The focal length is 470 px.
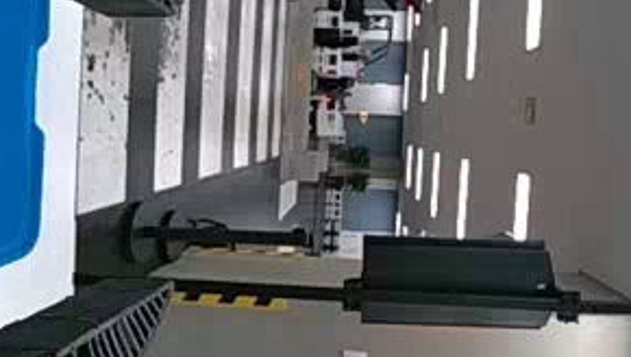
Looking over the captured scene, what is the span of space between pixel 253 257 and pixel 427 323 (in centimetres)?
155.4

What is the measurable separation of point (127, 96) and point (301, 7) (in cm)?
546.9

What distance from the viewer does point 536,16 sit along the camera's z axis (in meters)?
4.15

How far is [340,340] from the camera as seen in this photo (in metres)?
2.51

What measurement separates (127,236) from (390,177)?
1071.5cm

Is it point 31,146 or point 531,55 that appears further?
point 531,55

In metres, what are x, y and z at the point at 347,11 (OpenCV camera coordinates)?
(0.695, -3.635, 10.022)

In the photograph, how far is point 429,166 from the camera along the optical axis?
9.09 meters

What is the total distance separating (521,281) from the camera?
1.71 meters

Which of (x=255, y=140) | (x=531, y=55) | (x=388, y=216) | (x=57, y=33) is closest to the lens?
(x=57, y=33)

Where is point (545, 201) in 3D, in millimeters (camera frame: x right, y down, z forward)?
(1916, 191, 3823)

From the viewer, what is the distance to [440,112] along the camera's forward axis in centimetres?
855.0

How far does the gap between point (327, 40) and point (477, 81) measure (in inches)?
161.35

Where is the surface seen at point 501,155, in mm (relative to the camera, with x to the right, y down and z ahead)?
(2045, -252, 5040)

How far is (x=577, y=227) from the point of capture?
3238mm

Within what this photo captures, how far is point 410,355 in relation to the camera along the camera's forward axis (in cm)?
248.3

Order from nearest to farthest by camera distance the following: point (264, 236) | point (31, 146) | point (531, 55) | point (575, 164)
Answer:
1. point (31, 146)
2. point (264, 236)
3. point (575, 164)
4. point (531, 55)

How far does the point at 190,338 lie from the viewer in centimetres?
258.7

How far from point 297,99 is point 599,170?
523.5cm

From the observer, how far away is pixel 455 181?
6957 millimetres

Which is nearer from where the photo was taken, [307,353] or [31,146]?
[31,146]

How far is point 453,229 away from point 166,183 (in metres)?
5.13

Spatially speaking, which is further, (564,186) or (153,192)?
(564,186)
